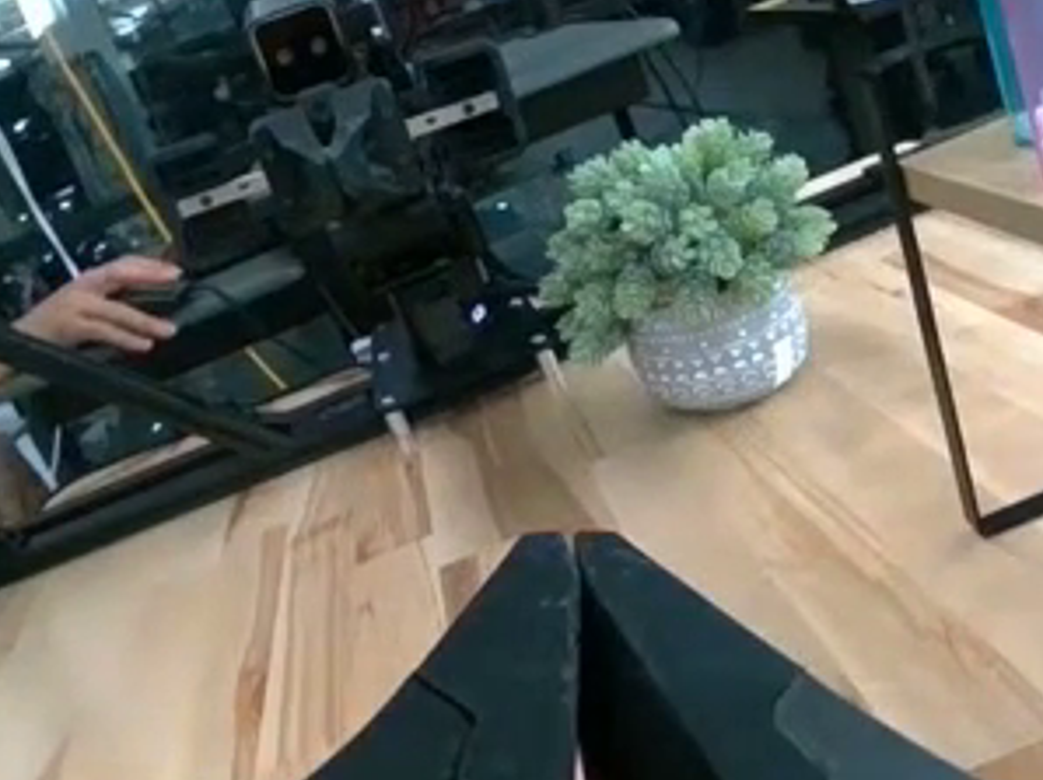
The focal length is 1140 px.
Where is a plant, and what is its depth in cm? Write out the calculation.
Position in the image: (684, 236)
Endpoints: (555, 271), (800, 185)
Apparent size = √((800 - 555)² + (271 - 185)²) = 260 px
True size ≈ 12.7 cm
Distance = focal length · true size / apparent size = 1140 · 12.7 / 260 = 55.7 cm
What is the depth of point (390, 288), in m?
0.756
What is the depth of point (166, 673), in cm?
56.2
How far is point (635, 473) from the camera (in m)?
0.569
